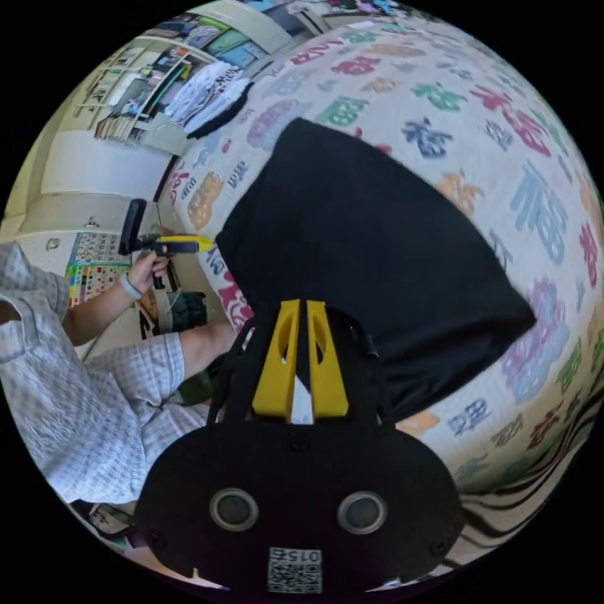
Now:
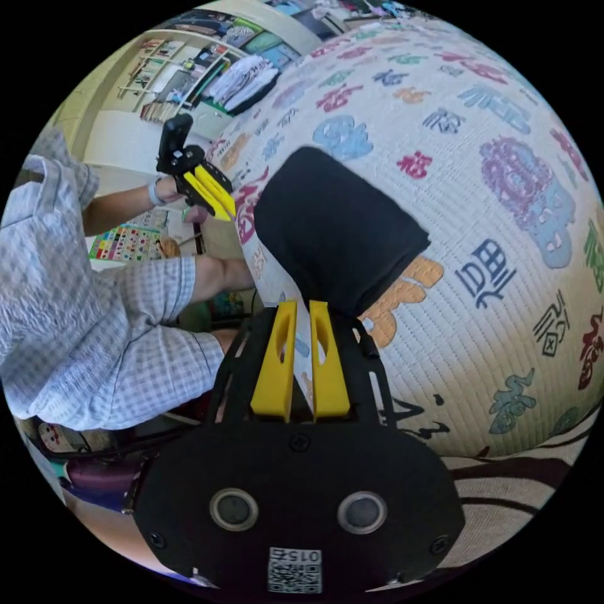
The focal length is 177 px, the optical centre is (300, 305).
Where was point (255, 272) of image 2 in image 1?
hidden
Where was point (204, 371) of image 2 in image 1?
hidden
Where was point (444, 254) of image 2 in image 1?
[443, 412]
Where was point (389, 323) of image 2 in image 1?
hidden
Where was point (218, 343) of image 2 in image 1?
hidden
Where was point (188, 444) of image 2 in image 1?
on the gripper
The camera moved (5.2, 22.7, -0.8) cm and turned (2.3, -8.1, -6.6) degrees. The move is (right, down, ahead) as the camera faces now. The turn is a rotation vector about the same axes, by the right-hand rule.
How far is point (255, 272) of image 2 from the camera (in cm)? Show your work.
In image 1: hidden, so can't triangulate
Depth ≈ 33.2 cm
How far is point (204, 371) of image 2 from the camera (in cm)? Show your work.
In image 1: hidden, so can't triangulate
Depth ≈ 30.8 cm
